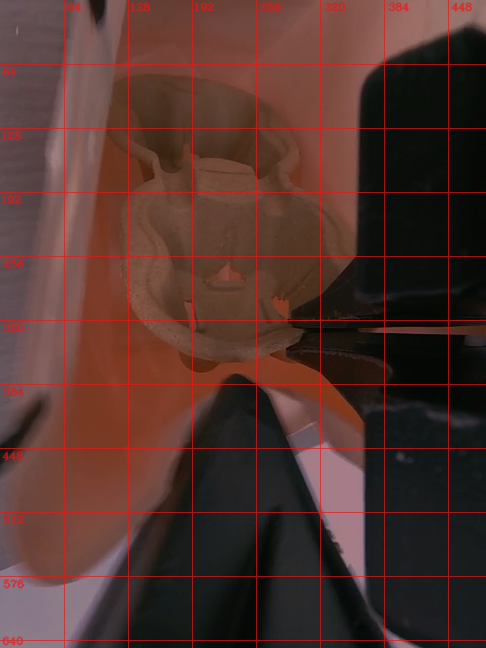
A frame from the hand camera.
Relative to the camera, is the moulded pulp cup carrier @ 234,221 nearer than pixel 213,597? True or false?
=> False
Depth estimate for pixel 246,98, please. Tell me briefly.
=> 250 mm.
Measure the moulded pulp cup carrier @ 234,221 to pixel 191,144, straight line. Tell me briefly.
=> Around 94 mm.
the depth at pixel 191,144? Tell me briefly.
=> Maybe 255 mm.
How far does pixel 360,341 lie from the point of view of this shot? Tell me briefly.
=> Estimated at 81 mm.
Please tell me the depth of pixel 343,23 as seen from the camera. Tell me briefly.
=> About 298 mm.
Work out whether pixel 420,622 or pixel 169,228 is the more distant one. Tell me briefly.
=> Pixel 169,228, by depth.
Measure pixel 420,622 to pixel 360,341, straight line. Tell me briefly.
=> approx 55 mm
